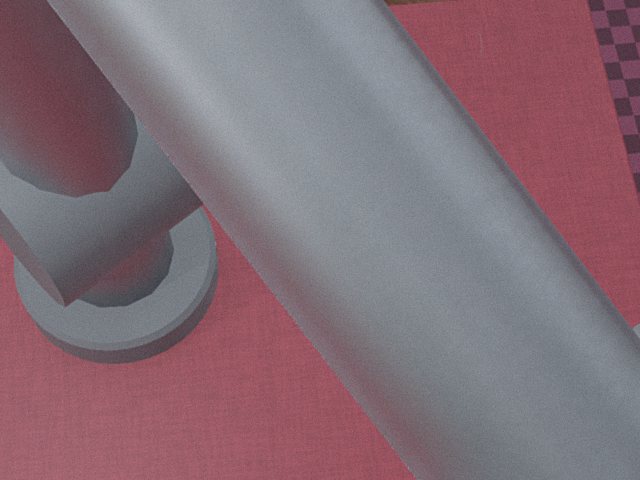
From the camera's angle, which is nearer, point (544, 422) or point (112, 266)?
point (544, 422)

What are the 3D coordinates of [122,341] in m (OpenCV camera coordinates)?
(-0.135, 0.069, 0.786)

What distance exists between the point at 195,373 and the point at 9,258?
16.8 centimetres

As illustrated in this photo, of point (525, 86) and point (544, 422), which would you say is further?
point (525, 86)

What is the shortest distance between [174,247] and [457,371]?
0.511 metres

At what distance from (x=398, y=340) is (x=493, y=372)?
2.8 cm

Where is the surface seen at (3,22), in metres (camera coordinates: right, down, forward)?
(-0.150, -0.103, 0.546)

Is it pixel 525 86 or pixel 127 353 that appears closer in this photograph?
pixel 127 353

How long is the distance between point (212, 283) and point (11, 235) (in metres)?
0.169

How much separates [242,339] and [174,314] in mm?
57

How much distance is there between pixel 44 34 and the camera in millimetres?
562

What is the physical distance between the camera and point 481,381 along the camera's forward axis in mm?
328

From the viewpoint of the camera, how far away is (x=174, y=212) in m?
0.708

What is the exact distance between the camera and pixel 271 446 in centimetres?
79.0

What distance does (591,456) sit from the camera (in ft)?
1.076

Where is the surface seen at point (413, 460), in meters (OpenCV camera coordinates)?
(0.029, 0.067, 0.352)

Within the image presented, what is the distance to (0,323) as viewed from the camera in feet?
2.719

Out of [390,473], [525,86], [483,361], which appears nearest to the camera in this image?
[483,361]

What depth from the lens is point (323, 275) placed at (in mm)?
334

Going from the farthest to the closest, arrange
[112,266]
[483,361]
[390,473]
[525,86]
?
[525,86]
[390,473]
[112,266]
[483,361]

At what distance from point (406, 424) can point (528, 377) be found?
0.132 ft

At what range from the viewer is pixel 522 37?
943 millimetres

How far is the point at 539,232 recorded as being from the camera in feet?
1.126
